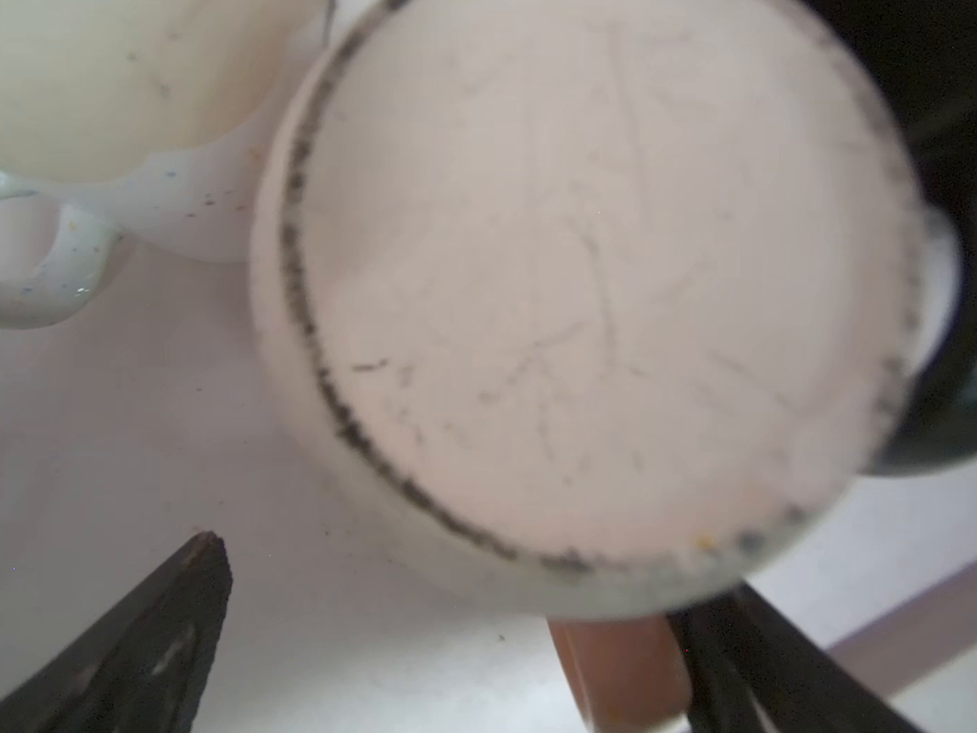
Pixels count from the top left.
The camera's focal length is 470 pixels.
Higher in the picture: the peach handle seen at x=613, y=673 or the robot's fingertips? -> In the picture, the robot's fingertips appear higher than the peach handle seen at x=613, y=673.
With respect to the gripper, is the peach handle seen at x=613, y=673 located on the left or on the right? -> Going by the photo, right.
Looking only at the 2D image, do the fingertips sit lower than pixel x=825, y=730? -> No.
